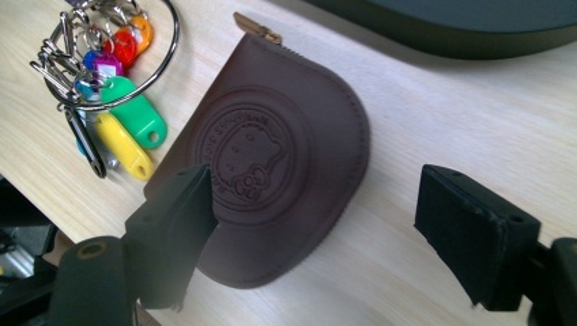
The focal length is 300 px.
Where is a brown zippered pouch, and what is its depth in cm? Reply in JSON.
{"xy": [275, 129], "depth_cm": 12.9}
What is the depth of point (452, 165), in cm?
13.1
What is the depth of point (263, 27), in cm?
15.8
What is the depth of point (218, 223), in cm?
12.3
